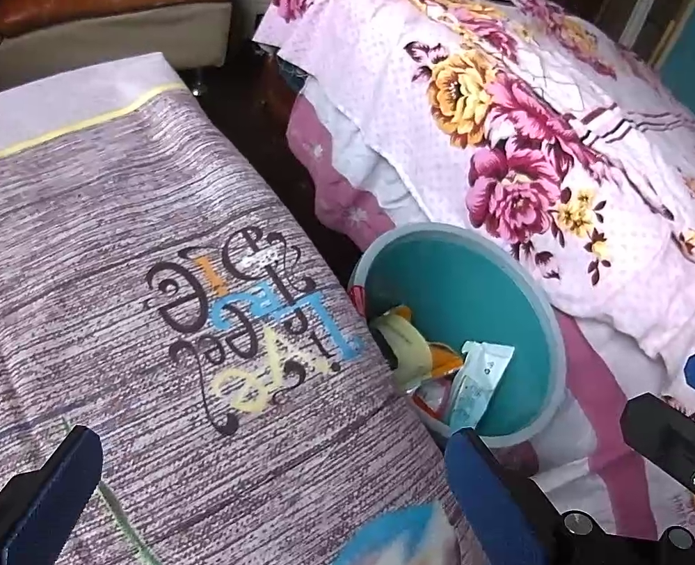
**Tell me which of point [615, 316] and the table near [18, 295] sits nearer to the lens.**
the table near [18, 295]

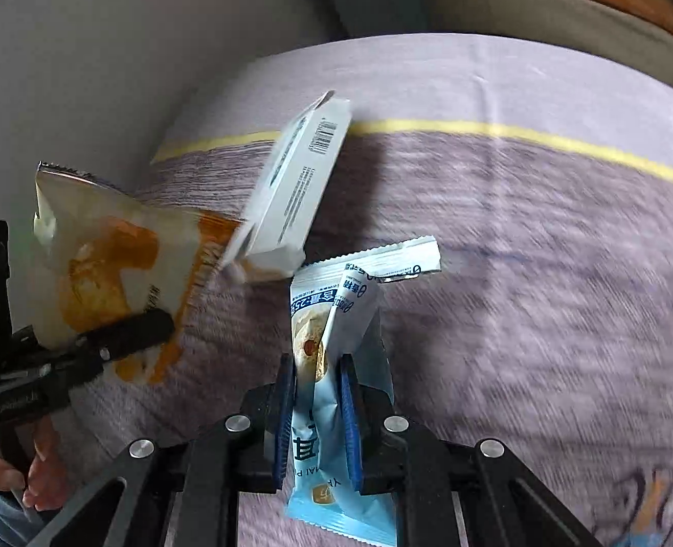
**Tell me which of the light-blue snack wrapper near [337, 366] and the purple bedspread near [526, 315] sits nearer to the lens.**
the light-blue snack wrapper

